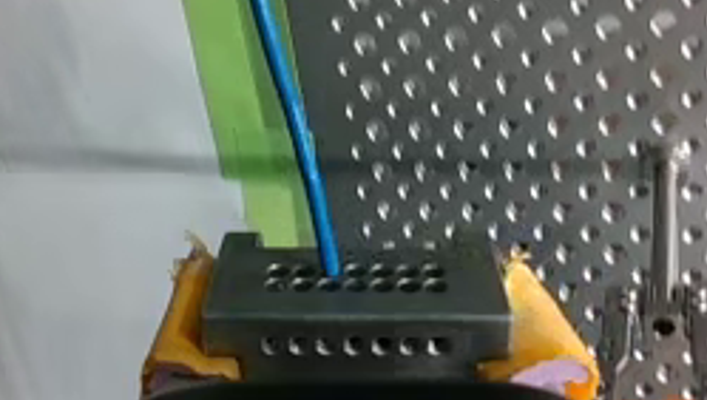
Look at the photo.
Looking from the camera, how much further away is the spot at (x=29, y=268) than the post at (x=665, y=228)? 19.4 centimeters
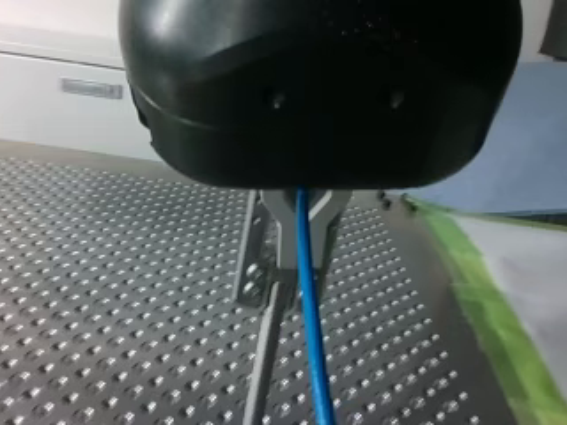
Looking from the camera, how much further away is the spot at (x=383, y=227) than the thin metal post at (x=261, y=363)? 37.6 centimeters
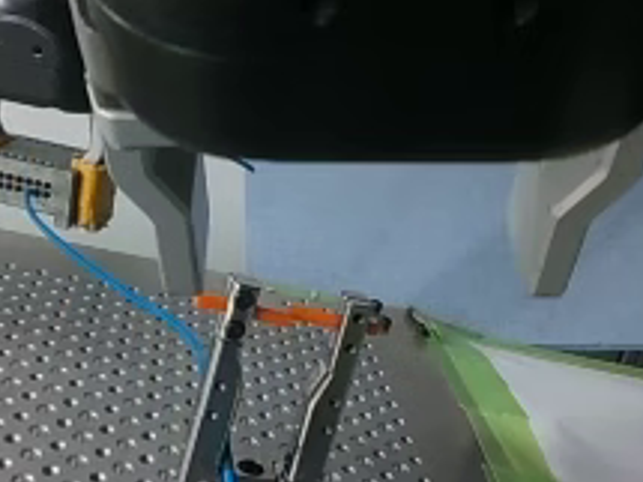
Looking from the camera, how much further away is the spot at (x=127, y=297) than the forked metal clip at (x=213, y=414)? 40.1 centimeters
